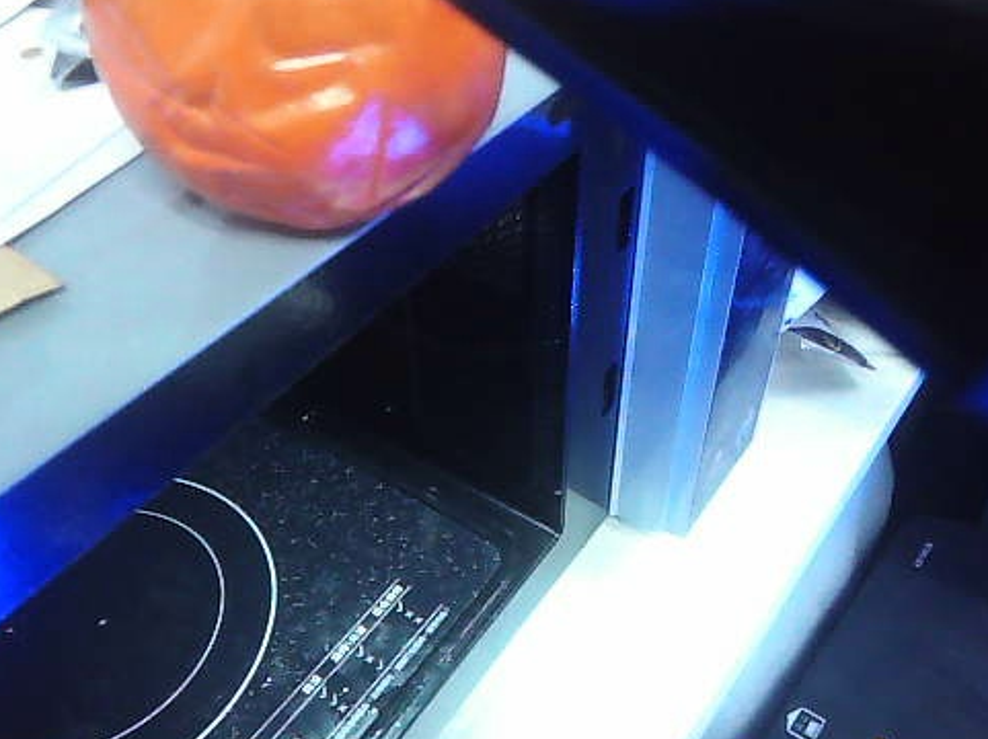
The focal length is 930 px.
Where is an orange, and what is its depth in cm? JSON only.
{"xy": [294, 60], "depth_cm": 15.1}
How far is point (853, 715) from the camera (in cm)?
62.7
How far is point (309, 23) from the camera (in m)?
0.148
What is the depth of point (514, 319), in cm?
33.8
